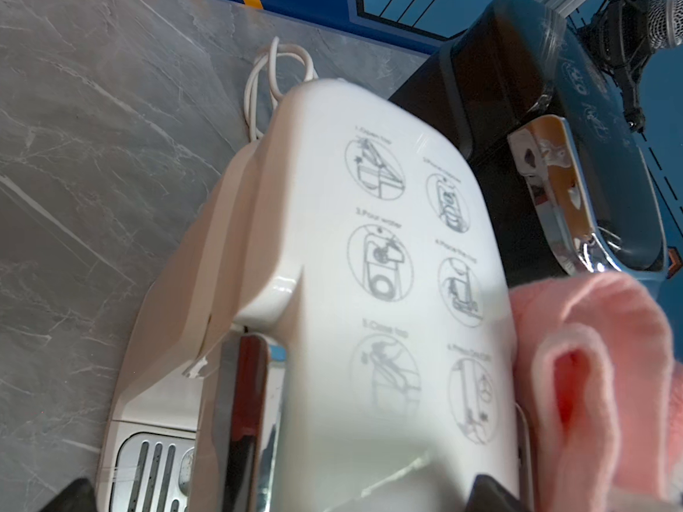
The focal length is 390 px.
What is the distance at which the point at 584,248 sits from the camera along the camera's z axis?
230 mm

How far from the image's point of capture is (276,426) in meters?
0.080

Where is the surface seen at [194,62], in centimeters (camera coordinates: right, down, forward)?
(-16.0, -19.4, 41.0)

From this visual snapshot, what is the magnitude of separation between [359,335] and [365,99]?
79 millimetres

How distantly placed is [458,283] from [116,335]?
256 millimetres

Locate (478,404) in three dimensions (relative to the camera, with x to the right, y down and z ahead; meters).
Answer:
(0.037, 0.039, 0.113)

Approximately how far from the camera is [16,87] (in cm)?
29.3

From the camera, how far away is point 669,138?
0.626m

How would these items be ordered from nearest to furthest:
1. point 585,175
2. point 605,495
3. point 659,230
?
point 605,495 → point 585,175 → point 659,230

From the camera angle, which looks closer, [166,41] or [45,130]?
[45,130]

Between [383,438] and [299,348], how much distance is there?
28 mm

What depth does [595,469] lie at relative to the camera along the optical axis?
0.371ft

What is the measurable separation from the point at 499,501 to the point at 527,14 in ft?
0.922

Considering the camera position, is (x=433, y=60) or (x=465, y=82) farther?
(x=433, y=60)

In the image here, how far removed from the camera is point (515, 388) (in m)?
0.132

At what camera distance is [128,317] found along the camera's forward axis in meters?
0.282

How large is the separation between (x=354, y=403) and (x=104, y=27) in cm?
43.3

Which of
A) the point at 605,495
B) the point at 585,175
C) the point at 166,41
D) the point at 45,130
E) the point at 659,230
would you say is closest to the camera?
the point at 605,495

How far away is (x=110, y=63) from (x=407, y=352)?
39.3 centimetres

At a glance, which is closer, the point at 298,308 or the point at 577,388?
the point at 298,308

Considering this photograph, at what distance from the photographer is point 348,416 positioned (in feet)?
0.289

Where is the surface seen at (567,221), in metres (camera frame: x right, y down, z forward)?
(0.119, -0.016, 0.233)

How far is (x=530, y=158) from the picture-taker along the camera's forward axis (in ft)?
0.813
